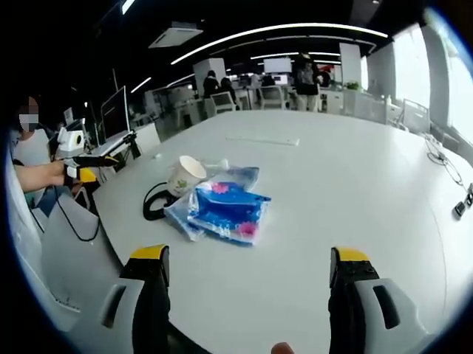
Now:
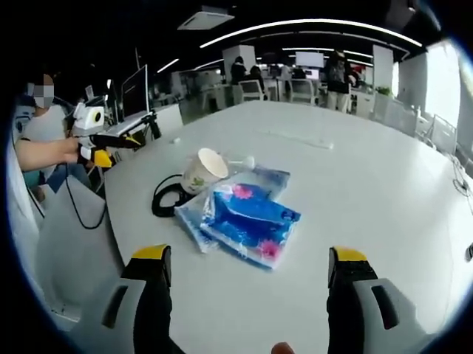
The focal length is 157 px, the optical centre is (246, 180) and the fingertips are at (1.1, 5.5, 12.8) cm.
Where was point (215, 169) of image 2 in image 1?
[195, 172]
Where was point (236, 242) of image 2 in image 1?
[218, 227]
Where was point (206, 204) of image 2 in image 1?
[190, 200]
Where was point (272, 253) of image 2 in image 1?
[250, 232]
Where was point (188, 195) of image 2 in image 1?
[174, 198]
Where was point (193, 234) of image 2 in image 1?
[182, 227]
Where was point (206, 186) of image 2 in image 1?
[189, 187]
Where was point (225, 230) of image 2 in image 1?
[208, 219]
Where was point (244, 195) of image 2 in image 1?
[222, 189]
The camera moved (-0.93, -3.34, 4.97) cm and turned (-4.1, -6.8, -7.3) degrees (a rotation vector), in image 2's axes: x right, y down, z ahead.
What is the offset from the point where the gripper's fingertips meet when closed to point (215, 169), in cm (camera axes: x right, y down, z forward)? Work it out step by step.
In image 1: (195, 172)
Lens distortion: too large to triangulate
Depth by eye: about 27.8 cm
Right of the camera: about -5.7 cm
Down from the camera: about -1.8 cm
From the fingertips = (right, down, depth) - fingertips = (-5.7, -1.8, 27.8) - (1.1, 5.5, 12.8) = (-6.8, -7.3, 15.0) cm
Between the fingers? no
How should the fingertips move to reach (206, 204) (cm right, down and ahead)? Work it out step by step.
In image 1: (190, 200)
Lens distortion: small
With the camera's turn undone = (190, 200) rotated by (4.1, 6.8, 7.3) degrees = (209, 182)
Disparity in y = 182 - 204 = -22 px
Pixels from centre = 182 - 180 = 2 px
Depth = (focal length * move down - pixels from centre * move ahead) / disparity = (157 * (-3.34) - 2 * 4.97) / (-22) = (-524.38 - 9.94) / (-22) = -534.32 / (-22) = 24.3 cm
Right of the camera: about -6.4 cm
Down from the camera: about 4.0 cm
From the fingertips = (right, down, depth) - fingertips = (-6.4, 4.0, 24.3) - (1.1, 5.5, 12.8) = (-7.5, -1.5, 11.5) cm
Between the fingers? no
